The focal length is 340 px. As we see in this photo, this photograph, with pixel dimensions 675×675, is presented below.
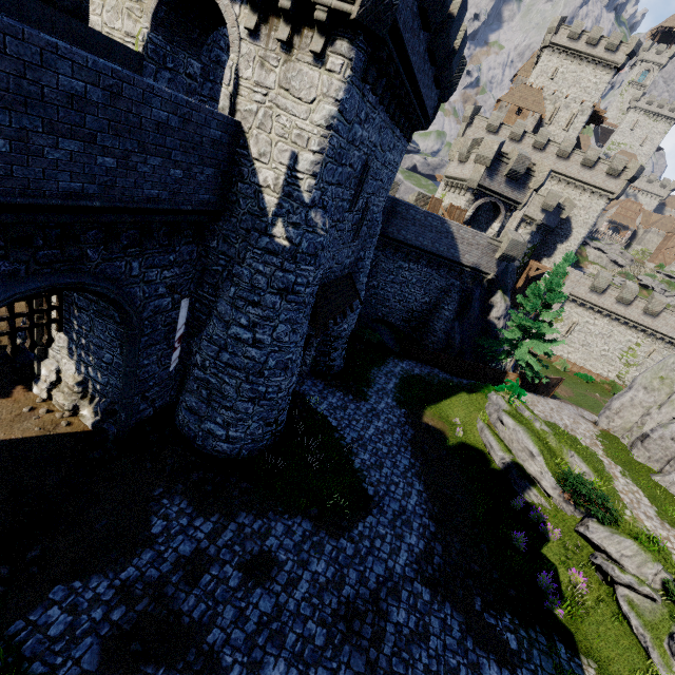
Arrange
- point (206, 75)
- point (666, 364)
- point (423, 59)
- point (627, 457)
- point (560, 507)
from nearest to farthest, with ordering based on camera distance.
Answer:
point (423, 59)
point (206, 75)
point (560, 507)
point (627, 457)
point (666, 364)

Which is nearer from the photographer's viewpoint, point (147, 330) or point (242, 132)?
point (242, 132)

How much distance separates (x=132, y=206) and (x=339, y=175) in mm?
6078

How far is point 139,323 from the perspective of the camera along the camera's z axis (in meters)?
10.2

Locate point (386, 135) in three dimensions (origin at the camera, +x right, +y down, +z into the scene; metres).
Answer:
(1.93, -7.94, 13.27)

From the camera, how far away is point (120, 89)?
6.52m

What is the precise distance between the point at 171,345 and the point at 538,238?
4563cm

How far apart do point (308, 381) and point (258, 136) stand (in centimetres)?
1265

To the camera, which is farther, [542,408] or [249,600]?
[542,408]

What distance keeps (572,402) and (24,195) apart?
39792 mm

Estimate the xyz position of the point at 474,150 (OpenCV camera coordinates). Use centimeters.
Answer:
(1161, -1591, 2869)

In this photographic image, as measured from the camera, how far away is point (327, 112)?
9.03 m

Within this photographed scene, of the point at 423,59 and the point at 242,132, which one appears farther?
the point at 423,59

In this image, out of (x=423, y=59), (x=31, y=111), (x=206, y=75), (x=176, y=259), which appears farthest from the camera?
(x=206, y=75)

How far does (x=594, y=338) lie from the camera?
41.1 metres

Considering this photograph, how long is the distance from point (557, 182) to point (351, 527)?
48252 millimetres

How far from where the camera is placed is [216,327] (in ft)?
38.5

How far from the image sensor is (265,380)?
1207cm

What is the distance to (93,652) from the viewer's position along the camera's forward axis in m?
7.46

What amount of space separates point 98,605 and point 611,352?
51214 mm

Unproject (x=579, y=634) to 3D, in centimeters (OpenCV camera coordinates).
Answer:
(842, 1033, 1174)

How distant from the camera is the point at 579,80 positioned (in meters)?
47.8

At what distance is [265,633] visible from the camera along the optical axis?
8.81m
